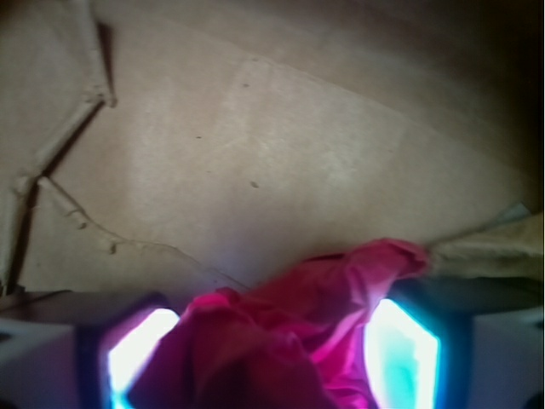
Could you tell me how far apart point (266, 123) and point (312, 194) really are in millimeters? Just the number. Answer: 24
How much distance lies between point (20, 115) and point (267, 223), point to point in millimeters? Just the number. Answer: 82
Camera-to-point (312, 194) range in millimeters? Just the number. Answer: 78
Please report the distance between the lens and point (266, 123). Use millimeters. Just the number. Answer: 79
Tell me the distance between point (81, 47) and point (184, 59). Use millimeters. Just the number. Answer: 31
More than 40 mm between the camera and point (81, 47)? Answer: yes
